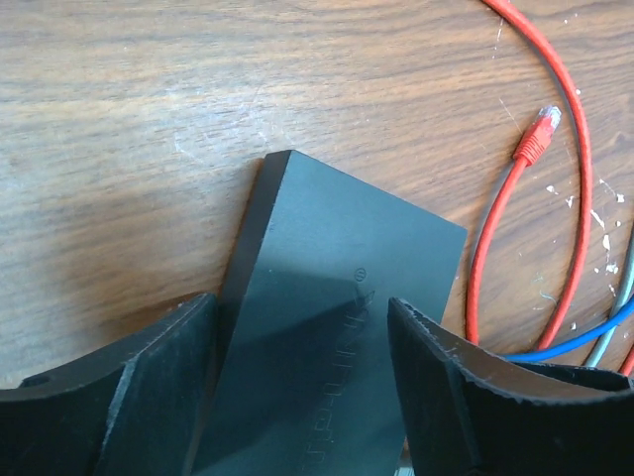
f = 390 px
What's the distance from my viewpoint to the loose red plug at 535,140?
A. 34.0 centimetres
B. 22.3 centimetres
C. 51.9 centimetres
B

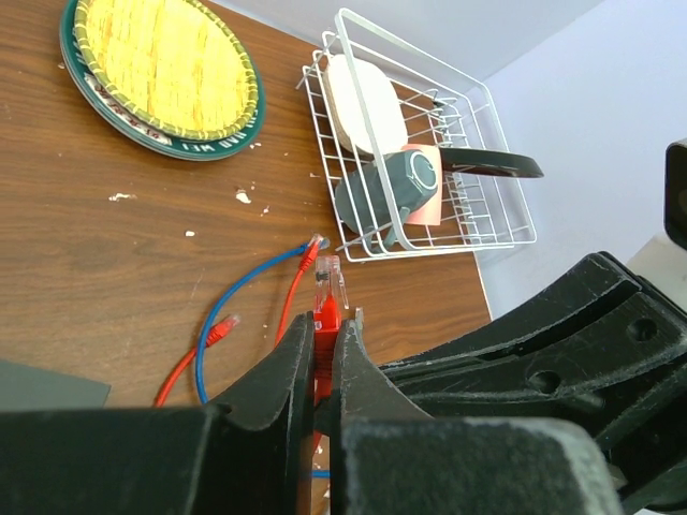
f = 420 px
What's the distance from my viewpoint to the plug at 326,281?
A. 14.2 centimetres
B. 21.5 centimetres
A

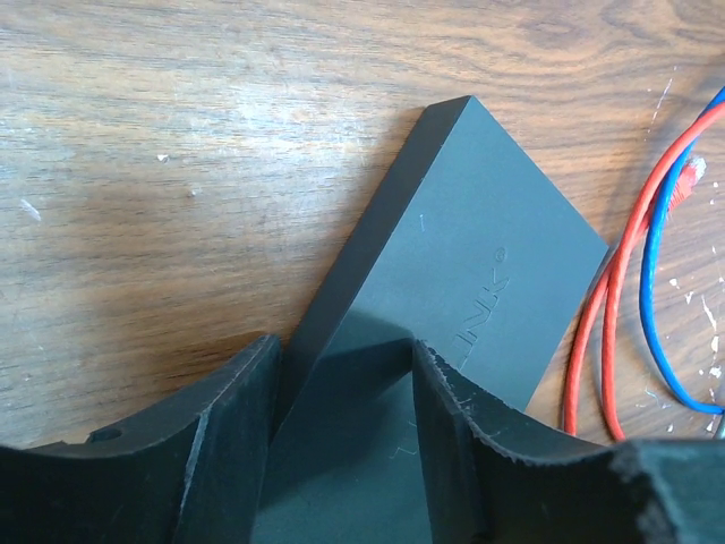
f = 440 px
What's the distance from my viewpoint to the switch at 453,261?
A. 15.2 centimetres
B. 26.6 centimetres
A

